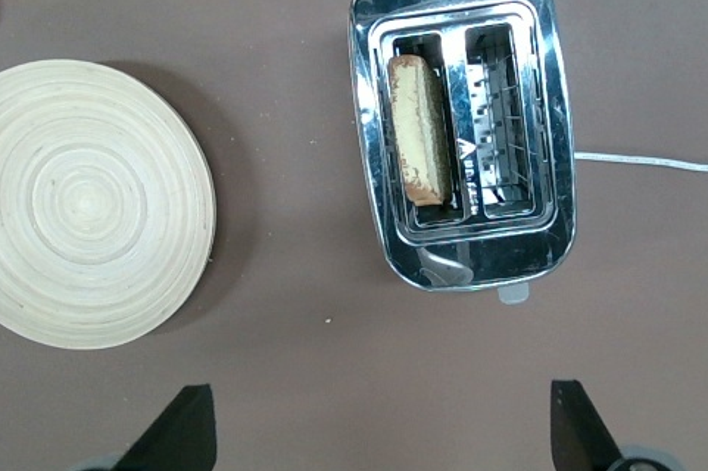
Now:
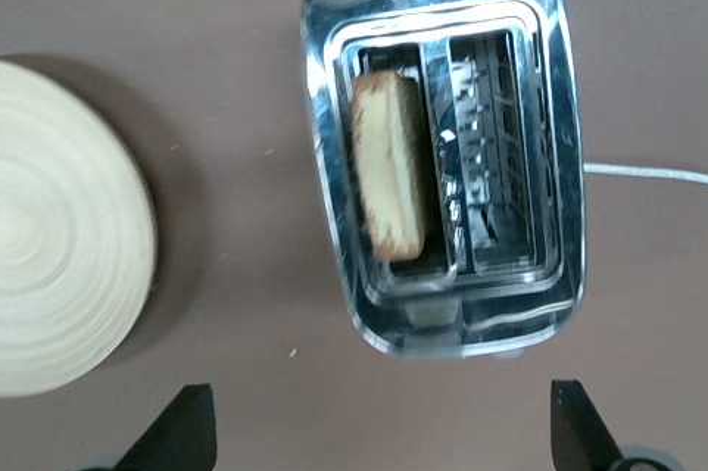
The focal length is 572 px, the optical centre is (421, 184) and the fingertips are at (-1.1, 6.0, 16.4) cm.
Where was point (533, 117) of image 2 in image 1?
[530, 92]
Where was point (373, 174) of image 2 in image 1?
[405, 125]
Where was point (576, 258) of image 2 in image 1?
[568, 204]
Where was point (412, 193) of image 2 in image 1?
[434, 154]
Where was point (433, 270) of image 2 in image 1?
[451, 220]
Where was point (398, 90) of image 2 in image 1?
[424, 72]
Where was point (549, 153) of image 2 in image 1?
[544, 121]
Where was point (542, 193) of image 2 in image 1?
[539, 154]
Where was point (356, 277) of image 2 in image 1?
[389, 222]
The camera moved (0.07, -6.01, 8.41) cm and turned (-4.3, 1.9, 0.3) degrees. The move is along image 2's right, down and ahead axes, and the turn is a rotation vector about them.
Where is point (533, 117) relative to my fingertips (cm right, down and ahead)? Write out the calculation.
Same point in image 1: (530, 92)
Lens distortion: small
Without the rotation = (530, 92) rotated by (4.3, -1.9, -0.3) degrees = (511, 47)
Parallax in y = 47 - 117 = -70 px
Pixels from centre = 47 - 184 = -137 px
Depth = (focal length × move down - pixels from centre × move ahead) / parallax = (572 × (-6.01) - (-137) × 8.41) / (-70) = (-3437.72 - (-1152.17)) / (-70) = -2285.55 / (-70) = 32.7 cm
Right of the camera = (x - centre x) × depth / focal length = (533 - 421) × 32.7 / 572 = 6.4 cm
Down from the camera = (y - centre y) × depth / focal length = (117 - 184) × 32.7 / 572 = -3.8 cm
From the fingertips = (right, down, depth) - fingertips = (6.4, -3.8, 32.7) - (-1.1, 6.0, 16.4) = (7.5, -9.8, 16.3) cm
Between the fingers? no
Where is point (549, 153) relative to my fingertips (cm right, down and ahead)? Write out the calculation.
Same point in image 1: (544, 121)
Lens distortion: small
Without the rotation = (544, 121) rotated by (4.3, -1.9, -0.3) degrees = (525, 77)
Parallax in y = 77 - 153 = -76 px
Pixels from centre = 77 - 184 = -107 px
Depth = (focal length × move down - pixels from centre × move ahead) / parallax = (572 × (-6.01) - (-107) × 8.41) / (-76) = (-3437.72 - (-899.87)) / (-76) = -2537.85 / (-76) = 33.4 cm
Right of the camera = (x - centre x) × depth / focal length = (549 - 421) × 33.4 / 572 = 7.5 cm
Down from the camera = (y - centre y) × depth / focal length = (153 - 184) × 33.4 / 572 = -1.8 cm
From the fingertips = (right, down, depth) - fingertips = (7.5, -1.8, 33.4) - (-1.1, 6.0, 16.4) = (8.6, -7.8, 17.0) cm
Between the fingers? no
